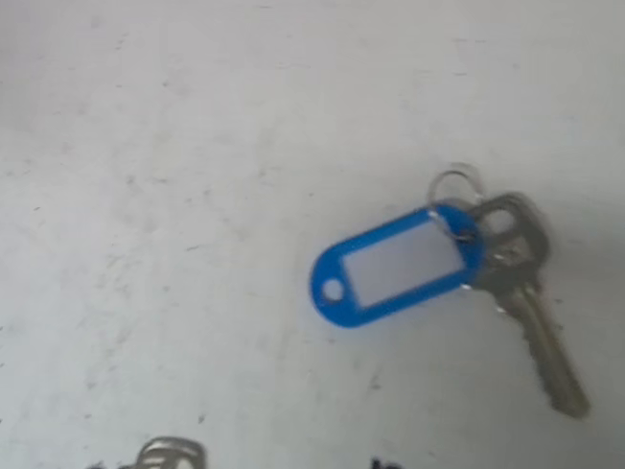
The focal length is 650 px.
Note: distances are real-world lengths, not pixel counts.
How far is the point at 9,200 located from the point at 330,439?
0.425ft

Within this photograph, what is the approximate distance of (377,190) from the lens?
0.194m

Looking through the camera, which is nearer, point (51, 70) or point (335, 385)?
point (335, 385)

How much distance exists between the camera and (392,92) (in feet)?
0.655

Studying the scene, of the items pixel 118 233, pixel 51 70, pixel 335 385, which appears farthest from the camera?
pixel 51 70

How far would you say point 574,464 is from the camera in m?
0.171

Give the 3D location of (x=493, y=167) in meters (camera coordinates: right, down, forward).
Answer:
(0.050, -0.019, 0.189)

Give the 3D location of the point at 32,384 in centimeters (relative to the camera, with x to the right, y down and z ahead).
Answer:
(-8.7, 4.2, 20.0)

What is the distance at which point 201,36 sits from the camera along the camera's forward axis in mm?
217

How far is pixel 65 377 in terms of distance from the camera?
0.650 feet

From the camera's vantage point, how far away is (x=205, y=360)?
192 mm

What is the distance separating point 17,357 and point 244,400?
2.97 inches

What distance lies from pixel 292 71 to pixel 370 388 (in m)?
0.093

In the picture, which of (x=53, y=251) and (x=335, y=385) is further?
(x=53, y=251)

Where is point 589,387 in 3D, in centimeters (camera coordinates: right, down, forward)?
(6.6, 3.3, 17.4)

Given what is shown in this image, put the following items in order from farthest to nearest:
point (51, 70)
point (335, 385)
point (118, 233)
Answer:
point (51, 70) > point (118, 233) > point (335, 385)

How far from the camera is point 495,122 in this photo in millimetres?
192

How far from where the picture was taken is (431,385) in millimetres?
180

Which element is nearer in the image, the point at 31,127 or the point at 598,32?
the point at 598,32

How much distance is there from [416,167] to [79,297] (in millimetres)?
111

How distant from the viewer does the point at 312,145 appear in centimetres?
20.0

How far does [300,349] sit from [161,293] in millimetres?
46

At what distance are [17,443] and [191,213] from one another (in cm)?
8.2
